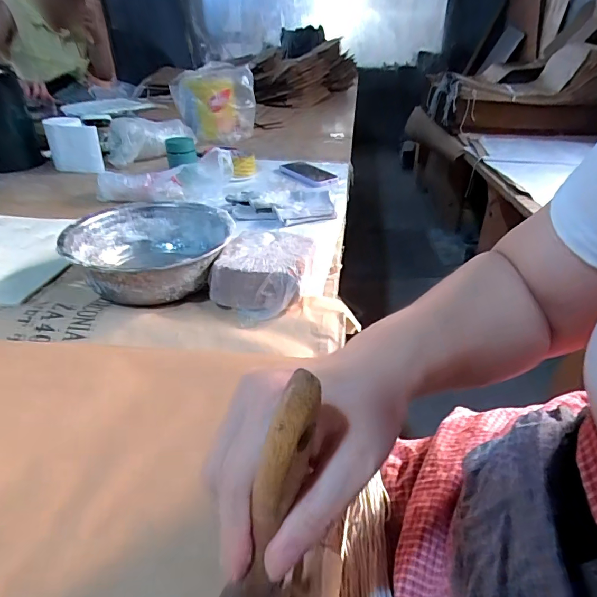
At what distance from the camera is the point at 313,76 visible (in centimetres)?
184.1

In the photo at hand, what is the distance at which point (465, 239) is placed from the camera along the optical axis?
2207mm

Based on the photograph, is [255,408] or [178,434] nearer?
[255,408]

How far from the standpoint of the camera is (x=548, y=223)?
0.946 feet

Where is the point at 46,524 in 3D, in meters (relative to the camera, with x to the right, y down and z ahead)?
(-0.172, 0.154, 0.290)

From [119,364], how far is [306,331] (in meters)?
0.206

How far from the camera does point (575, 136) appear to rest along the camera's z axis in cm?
177.8

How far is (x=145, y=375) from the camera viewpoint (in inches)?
16.58

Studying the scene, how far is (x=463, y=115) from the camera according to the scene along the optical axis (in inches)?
69.43

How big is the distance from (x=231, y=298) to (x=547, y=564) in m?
0.398

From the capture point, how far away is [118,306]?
0.539 metres

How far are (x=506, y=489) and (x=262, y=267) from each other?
0.338 metres

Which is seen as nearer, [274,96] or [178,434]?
[178,434]

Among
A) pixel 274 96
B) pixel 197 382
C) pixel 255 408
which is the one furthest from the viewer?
pixel 274 96

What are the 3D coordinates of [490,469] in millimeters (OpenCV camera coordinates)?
(145, 129, 320)

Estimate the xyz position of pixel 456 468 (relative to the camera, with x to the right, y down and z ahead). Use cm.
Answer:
(14.8, 15.9, 39.8)

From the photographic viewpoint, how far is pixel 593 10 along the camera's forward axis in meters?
1.888

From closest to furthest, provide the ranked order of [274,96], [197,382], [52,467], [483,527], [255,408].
1. [255,408]
2. [483,527]
3. [52,467]
4. [197,382]
5. [274,96]

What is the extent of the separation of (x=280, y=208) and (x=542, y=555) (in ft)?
2.145

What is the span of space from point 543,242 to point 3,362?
0.509m

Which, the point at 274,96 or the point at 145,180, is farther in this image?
the point at 274,96

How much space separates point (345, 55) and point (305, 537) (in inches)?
97.86

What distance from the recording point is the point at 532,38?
7.527ft
